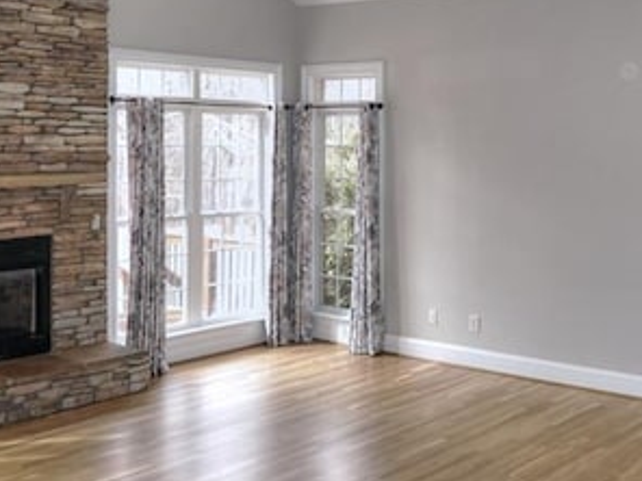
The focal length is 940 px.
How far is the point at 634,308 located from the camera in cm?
637

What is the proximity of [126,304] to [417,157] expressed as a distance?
8.33ft

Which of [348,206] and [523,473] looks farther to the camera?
[348,206]

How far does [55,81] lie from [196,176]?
1.45 meters

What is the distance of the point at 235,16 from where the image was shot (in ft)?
26.2

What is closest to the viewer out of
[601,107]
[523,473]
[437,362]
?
[523,473]

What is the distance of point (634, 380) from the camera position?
639 cm

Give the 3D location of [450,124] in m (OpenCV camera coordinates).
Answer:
(1.04, -0.93, 7.48)

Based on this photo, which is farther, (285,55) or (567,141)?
(285,55)

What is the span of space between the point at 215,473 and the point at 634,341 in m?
3.00

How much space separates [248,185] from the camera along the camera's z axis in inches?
327

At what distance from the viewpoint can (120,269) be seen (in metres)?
7.41

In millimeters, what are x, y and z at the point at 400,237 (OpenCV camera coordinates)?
(671, -27, 7939)

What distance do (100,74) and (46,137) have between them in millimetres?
630

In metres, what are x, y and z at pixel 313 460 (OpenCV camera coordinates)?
(-0.03, 1.22, 5.36)

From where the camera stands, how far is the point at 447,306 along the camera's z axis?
25.0 feet

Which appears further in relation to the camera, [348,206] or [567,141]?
[348,206]

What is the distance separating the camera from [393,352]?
8.00 metres

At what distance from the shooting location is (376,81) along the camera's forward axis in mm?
7997

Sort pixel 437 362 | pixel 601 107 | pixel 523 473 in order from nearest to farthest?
pixel 523 473, pixel 601 107, pixel 437 362

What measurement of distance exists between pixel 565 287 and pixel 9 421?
12.5 ft

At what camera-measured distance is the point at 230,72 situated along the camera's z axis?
8000 mm

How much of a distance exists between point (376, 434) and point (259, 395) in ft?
4.13
